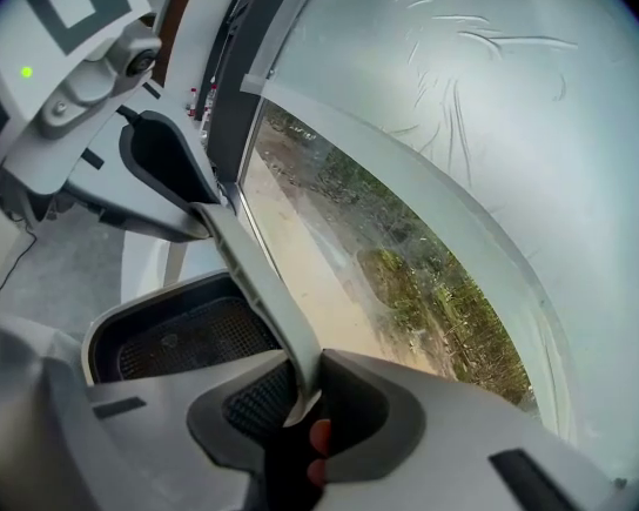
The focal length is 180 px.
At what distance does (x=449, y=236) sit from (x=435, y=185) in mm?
51

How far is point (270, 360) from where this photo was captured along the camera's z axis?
0.272 ft

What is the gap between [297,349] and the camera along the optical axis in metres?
0.093

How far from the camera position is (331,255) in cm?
76.4

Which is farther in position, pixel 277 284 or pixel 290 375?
pixel 277 284

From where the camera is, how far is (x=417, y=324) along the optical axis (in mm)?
933

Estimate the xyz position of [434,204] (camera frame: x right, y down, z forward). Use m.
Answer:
(0.111, -0.050, 0.154)

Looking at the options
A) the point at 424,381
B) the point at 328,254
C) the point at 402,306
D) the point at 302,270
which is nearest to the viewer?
the point at 424,381

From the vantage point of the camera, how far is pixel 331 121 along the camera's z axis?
23.3 cm

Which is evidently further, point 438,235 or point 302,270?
point 302,270

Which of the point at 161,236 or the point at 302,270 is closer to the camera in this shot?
the point at 161,236

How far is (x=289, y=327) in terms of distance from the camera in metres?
0.098

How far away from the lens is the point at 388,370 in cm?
7.1

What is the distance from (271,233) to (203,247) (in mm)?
291

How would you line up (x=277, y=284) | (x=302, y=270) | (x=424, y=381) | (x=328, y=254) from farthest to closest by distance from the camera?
(x=328, y=254) → (x=302, y=270) → (x=277, y=284) → (x=424, y=381)

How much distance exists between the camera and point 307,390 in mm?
88

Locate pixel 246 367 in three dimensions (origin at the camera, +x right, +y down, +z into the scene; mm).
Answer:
(-35, 53, 72)

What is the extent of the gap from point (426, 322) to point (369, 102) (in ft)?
3.900

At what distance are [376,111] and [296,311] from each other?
23.8 cm

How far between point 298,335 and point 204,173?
13.5cm

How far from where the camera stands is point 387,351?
0.716m

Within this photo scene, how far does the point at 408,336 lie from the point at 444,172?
0.946m

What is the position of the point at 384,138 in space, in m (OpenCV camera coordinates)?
(0.076, -0.136, 0.180)
